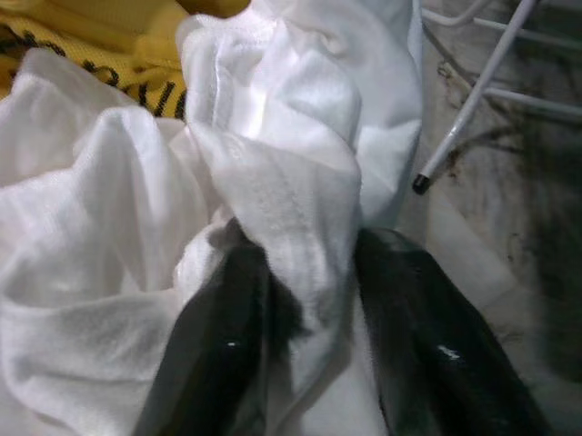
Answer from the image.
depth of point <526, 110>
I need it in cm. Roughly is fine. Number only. 98
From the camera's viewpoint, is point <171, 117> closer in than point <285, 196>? Nope
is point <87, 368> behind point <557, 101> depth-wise Nope
